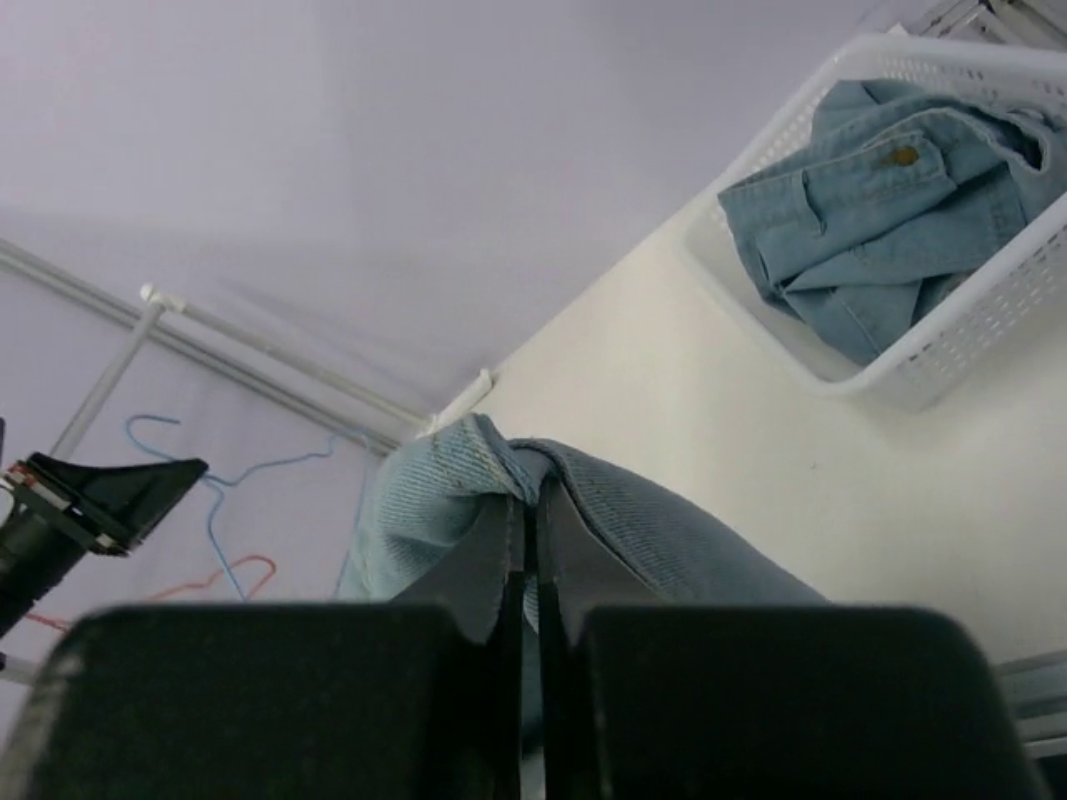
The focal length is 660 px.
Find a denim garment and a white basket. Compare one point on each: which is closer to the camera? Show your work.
Denim garment: pixel (912, 182), depth ≈ 49.7 cm
White basket: pixel (936, 354), depth ≈ 43.3 cm
Depths: 43.3 < 49.7
Answer: white basket
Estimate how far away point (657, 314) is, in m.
0.86
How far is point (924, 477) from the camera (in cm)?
47.0
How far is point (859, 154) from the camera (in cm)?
50.4
